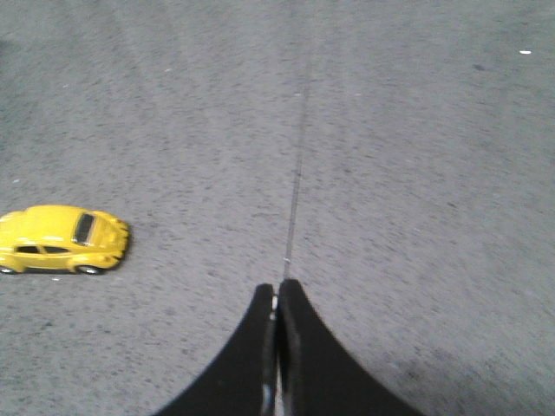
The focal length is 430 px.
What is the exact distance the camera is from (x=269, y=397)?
66 millimetres

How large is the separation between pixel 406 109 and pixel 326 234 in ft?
0.505

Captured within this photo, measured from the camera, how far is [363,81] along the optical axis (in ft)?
1.399

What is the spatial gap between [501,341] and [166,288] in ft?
0.746

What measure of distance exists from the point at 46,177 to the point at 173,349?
0.691ft

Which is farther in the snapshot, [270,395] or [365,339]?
[365,339]

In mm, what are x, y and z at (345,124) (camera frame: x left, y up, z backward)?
(-65, 68, -394)

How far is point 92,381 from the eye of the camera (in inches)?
11.04

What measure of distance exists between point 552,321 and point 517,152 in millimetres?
144

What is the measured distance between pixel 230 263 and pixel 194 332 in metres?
0.056

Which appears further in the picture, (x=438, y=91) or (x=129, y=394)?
(x=438, y=91)

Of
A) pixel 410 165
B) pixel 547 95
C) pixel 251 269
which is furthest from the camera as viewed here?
pixel 547 95

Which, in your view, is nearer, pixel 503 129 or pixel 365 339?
pixel 365 339

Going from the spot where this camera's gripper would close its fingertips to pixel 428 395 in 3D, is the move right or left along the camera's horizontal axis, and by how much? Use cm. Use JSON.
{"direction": "right", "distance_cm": 8.9}

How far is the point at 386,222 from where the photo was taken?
32.9cm

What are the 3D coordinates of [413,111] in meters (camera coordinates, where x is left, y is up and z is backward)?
(-0.128, 0.080, -0.396)

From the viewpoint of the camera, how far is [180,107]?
42.8cm

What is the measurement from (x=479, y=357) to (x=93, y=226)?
10.94 inches

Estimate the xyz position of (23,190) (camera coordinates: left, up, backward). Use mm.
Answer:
(223, 7, -384)

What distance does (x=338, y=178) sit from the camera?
1.177 ft

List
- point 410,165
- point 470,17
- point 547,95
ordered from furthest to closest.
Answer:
point 470,17
point 547,95
point 410,165

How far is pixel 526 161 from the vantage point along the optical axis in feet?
1.150

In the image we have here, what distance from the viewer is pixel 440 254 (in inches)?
12.18

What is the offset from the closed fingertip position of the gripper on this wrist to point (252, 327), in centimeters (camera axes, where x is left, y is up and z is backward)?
(0.8, 0.5, 2.8)

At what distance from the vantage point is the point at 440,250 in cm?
31.1

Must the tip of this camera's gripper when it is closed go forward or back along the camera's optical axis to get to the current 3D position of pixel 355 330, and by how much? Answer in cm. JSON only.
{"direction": "forward", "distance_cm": 16.7}

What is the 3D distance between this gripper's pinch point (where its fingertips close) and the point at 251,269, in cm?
20.2
